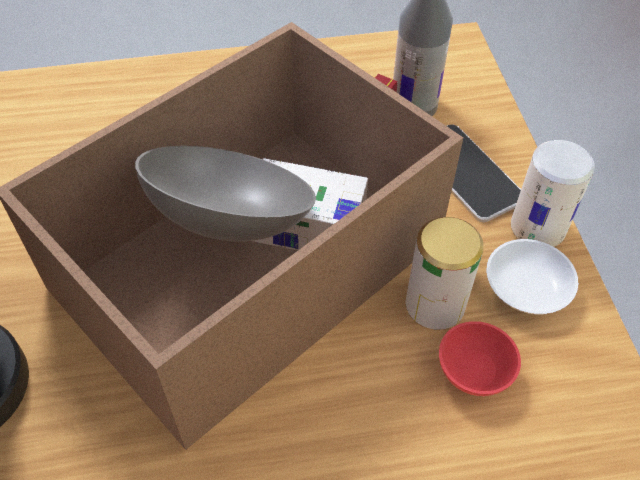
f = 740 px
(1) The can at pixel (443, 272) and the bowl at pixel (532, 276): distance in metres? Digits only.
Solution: 0.179
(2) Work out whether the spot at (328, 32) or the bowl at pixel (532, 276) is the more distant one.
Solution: spot at (328, 32)
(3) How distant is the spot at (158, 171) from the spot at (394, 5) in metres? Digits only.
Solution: 1.789
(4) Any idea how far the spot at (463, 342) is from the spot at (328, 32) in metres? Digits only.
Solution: 1.697
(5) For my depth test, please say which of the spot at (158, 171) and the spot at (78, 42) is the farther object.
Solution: spot at (78, 42)
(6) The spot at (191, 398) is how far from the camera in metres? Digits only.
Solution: 0.665
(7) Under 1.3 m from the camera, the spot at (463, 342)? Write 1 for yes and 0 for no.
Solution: 1
